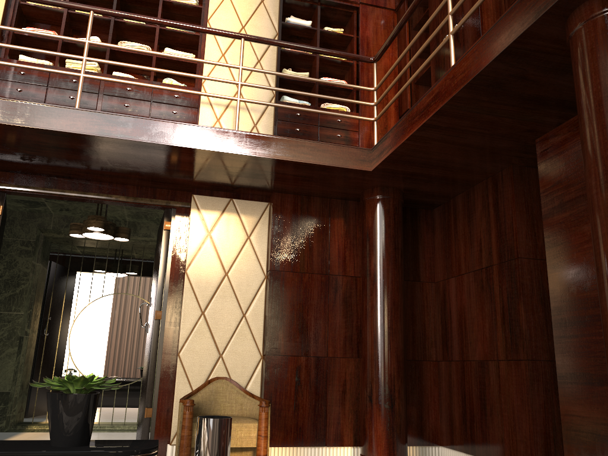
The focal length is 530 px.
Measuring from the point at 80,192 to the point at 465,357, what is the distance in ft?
9.91

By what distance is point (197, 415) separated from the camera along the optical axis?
11.2 ft

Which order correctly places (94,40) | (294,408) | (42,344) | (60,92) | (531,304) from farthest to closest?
(42,344)
(94,40)
(60,92)
(294,408)
(531,304)

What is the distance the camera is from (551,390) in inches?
120

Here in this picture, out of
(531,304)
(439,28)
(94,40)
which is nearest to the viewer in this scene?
(439,28)

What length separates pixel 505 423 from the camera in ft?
10.5

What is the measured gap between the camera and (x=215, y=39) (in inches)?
171

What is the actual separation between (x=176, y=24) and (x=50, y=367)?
11.7ft

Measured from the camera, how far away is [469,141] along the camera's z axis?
3.06 m

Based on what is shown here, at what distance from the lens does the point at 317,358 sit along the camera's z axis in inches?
150

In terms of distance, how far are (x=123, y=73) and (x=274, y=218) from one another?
1.70 meters

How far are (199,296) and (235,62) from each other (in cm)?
194

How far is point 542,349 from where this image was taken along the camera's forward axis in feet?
10.2

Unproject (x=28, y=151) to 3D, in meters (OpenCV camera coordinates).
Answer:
(-1.78, -0.50, 3.40)

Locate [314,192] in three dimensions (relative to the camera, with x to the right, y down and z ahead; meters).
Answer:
(0.08, -0.27, 4.04)

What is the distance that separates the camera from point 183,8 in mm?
4558

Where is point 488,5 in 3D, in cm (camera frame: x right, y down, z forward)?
(126, -152, 360)

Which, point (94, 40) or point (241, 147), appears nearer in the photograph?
point (241, 147)

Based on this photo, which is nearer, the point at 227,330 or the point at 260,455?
the point at 260,455

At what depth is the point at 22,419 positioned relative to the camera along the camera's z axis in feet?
16.4

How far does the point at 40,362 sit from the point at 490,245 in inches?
170

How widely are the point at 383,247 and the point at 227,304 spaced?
1.20m

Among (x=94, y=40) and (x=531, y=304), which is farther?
(x=94, y=40)
